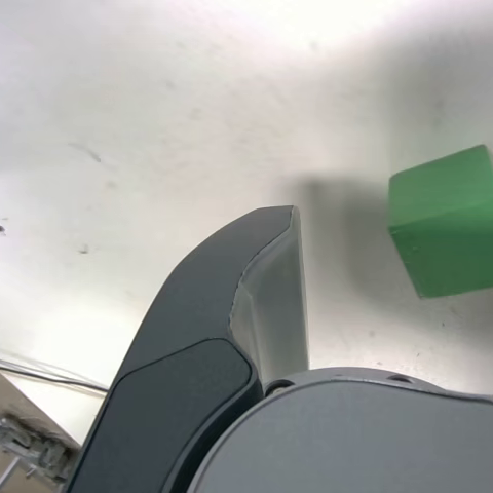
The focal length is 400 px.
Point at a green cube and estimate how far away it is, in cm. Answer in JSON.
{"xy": [449, 230], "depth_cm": 14.1}
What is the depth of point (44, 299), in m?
0.299
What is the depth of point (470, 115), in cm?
15.3
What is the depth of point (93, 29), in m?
0.162
